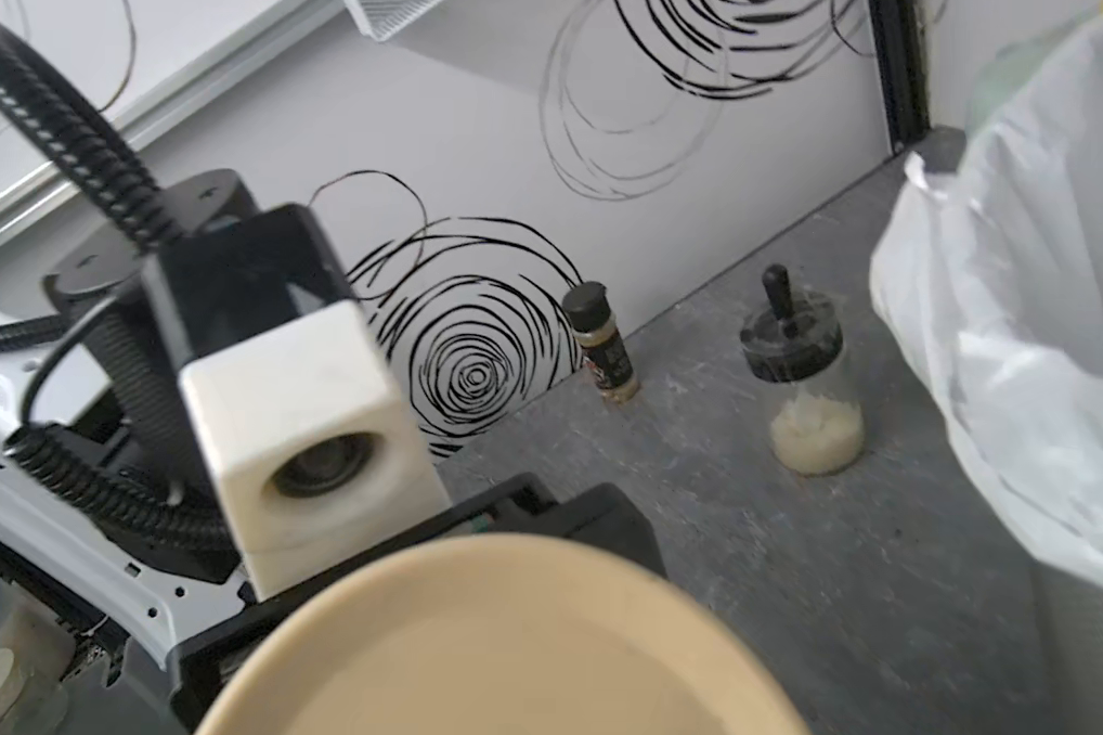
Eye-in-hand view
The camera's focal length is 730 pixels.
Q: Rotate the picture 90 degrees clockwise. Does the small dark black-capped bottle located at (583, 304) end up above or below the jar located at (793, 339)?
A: above
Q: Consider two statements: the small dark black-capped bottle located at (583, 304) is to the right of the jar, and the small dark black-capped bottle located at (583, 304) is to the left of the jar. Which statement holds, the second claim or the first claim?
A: the second claim
